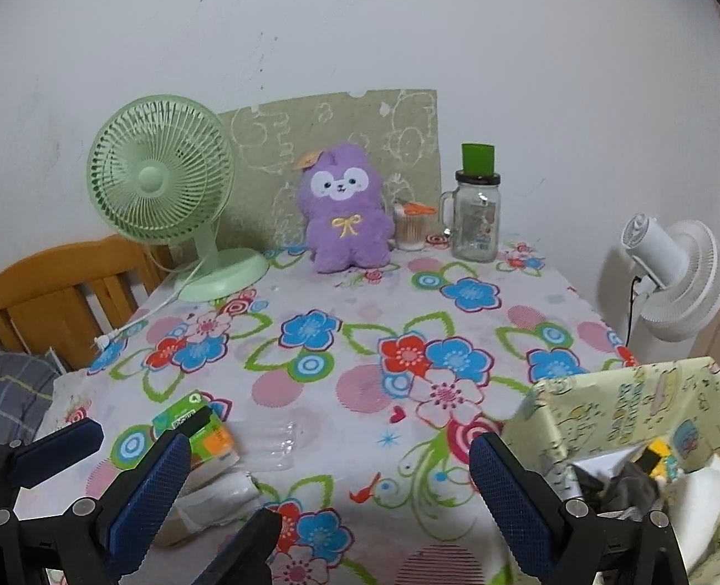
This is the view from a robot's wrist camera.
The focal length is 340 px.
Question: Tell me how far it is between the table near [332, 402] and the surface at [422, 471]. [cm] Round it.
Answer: Close to 11 centimeters.

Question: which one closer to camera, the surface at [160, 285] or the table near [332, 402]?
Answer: The table near [332, 402] sits closer.

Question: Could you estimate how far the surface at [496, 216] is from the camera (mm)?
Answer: Its depth is about 492 millimeters.

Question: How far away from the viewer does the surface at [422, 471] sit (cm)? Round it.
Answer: 23 centimeters, roughly.

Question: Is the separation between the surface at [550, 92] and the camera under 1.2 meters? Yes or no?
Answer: yes

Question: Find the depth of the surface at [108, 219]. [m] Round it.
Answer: The surface at [108, 219] sits about 0.38 meters away.

